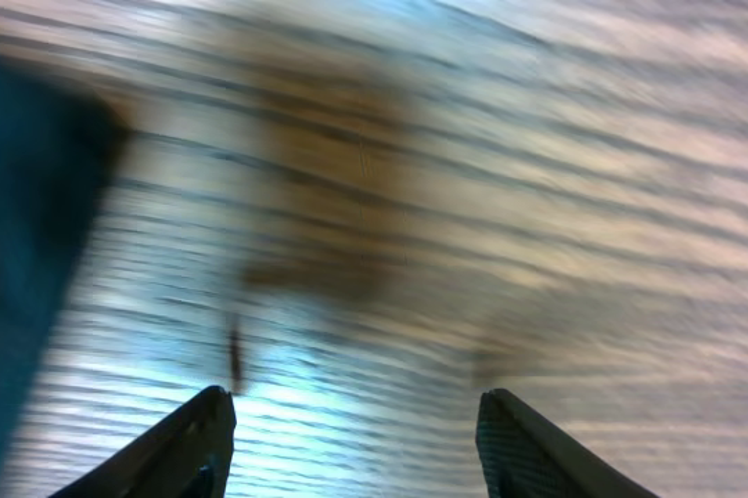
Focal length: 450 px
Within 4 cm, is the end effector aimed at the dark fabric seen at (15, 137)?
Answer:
no
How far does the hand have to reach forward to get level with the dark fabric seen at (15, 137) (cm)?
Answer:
1.3 cm
